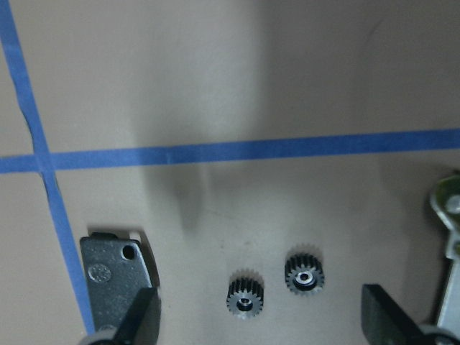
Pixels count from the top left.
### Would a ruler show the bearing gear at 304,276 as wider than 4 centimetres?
Nope

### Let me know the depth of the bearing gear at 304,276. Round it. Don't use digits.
Twenty centimetres

